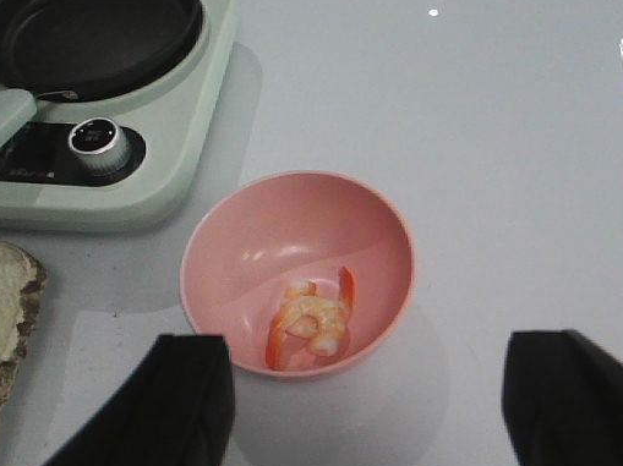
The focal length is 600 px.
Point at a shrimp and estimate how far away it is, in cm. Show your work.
Position in the image: (311, 317)
Endpoints: (279, 310), (347, 327)
Span in the image = sqrt((347 - 279)^2 + (327 - 310)^2) = 70 px
Physical span ≈ 4.3 cm
Distance = focal length * physical span / span in the image = 600 * 4.3 / 70 = 36.9 cm
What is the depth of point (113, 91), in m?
0.419
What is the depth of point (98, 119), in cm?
38.3
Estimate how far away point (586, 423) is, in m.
0.088
